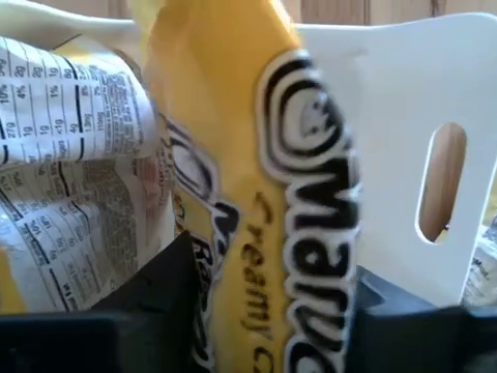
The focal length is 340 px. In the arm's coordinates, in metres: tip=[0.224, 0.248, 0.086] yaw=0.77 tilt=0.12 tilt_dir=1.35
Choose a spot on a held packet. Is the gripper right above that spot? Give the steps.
Held packet: pixel (300, 197)
Where the gripper would land: (245, 243)
Offset right in the picture ≈ 0.000 m
Offset up in the picture ≈ 0.031 m
Picture right, in the arm's axes = (cos(yaw), sin(yaw)) = (cos(0.77), sin(0.77)) = (0.718, 0.696)
Picture up, in the arm's axes = (-sin(yaw), cos(yaw)) = (-0.696, 0.718)
Move = offset right × picture right + offset up × picture up = 0.000 × (0.718, 0.696) + 0.031 × (-0.696, 0.718) = (-0.022, 0.022) m
New position = tip + move = (0.224, 0.248) + (-0.022, 0.022) = (0.202, 0.270) m
Length of the move = √((-0.022)² + 0.022²) = 0.031 m
Lined up (within 0.02 m)? 0.031 ≥ 0.02, so no
